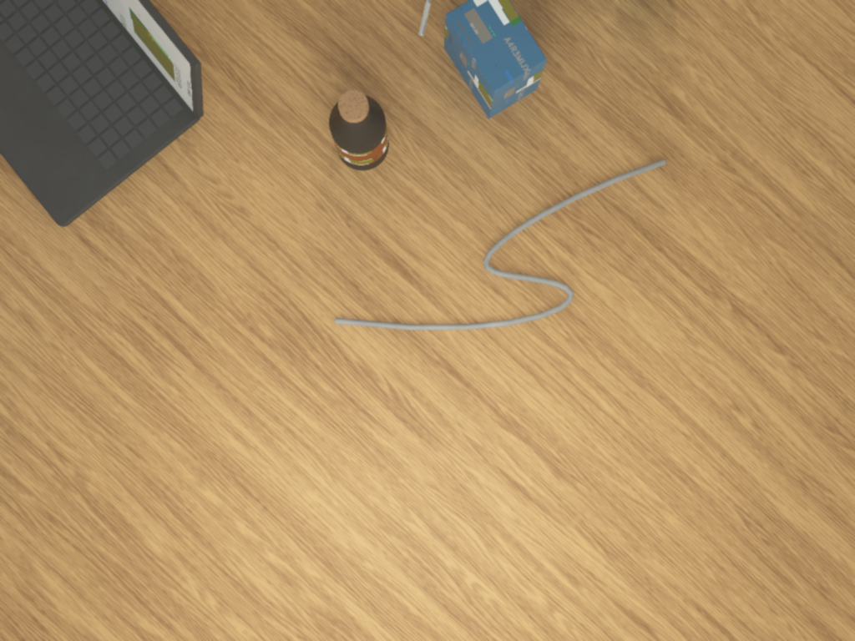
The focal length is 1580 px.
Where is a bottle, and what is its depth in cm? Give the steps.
Position in the image: (359, 130)
Edge pixels: (333, 138), (385, 121)
Span in the image = √((385 − 333)² + (138 − 121)²) = 55 px
Actual span ≈ 5.7 cm
Depth = focal length × actual span / span in the image = 1580 × 5.7 / 55 = 163.7 cm
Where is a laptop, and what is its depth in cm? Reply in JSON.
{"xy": [90, 95], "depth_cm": 179.4}
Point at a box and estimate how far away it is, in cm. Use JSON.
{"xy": [493, 52], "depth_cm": 165.4}
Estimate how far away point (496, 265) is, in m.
1.796
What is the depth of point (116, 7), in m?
1.751
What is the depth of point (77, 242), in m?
1.797
